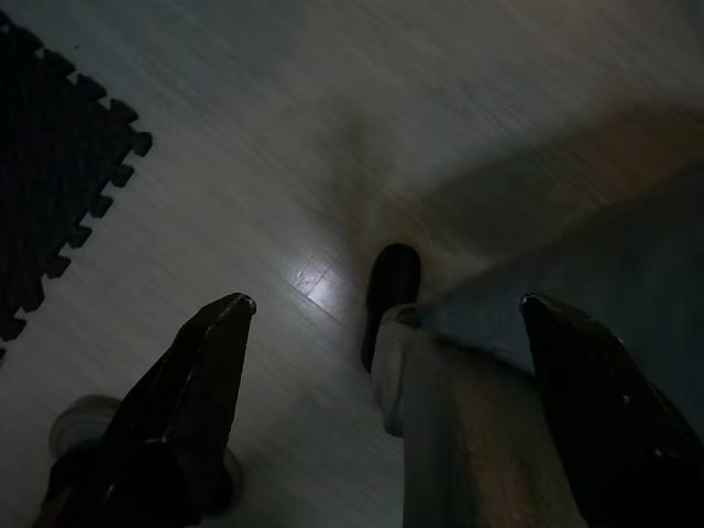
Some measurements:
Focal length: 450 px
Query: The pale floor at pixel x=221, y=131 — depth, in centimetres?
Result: The pale floor at pixel x=221, y=131 sits about 59.6 centimetres away.
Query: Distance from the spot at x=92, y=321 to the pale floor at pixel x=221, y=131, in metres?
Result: About 0.312 metres.
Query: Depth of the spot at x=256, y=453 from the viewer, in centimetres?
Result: 62.0 centimetres from the camera.
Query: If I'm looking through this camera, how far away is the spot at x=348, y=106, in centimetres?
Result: Its depth is about 59.8 centimetres.
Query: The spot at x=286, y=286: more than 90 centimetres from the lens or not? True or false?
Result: False
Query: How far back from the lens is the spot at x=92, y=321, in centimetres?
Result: Estimated at 60.7 centimetres.
